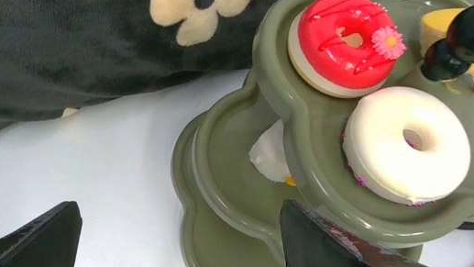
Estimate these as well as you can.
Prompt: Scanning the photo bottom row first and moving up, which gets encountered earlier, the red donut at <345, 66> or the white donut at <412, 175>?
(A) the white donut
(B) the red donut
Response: (A) the white donut

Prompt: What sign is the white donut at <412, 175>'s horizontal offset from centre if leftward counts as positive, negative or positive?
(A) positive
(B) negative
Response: (B) negative

